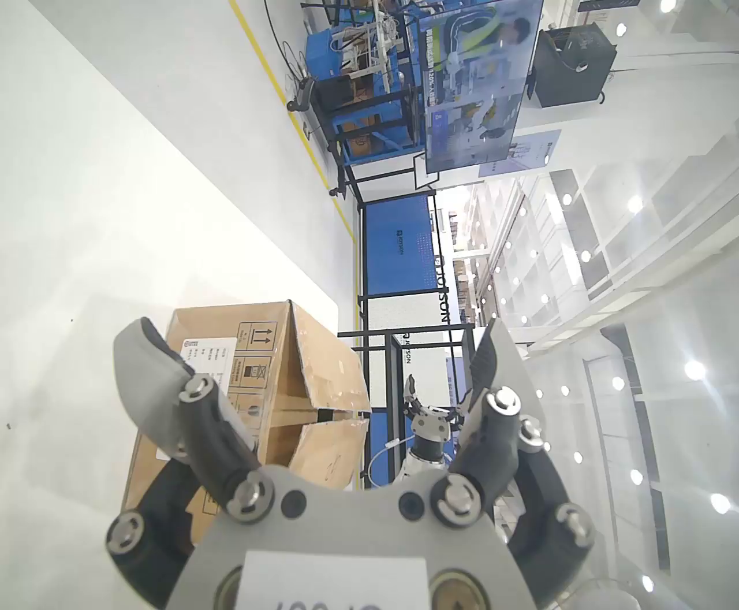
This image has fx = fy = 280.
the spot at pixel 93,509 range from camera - 230 mm
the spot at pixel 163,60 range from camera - 1079 mm
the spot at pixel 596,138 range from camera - 2791 mm
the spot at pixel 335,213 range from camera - 3080 mm
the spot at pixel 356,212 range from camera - 3906 mm
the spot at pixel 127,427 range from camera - 276 mm
